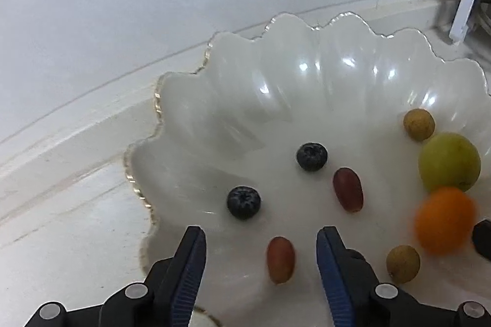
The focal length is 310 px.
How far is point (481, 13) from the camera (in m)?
0.31
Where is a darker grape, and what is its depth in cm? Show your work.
Location: (347, 189)
Endpoints: (342, 167), (354, 213)
Span in pixels = sqrt((354 - 342)**2 + (213 - 167)**2) = 48 px
Actual span ~ 3.2 cm
Distance = focal length * actual span / span in pixels = 310 * 3.2 / 48 = 20.7 cm
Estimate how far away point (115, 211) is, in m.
0.21
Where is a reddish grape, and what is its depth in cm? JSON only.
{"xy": [280, 258], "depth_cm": 16.8}
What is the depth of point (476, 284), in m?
0.16
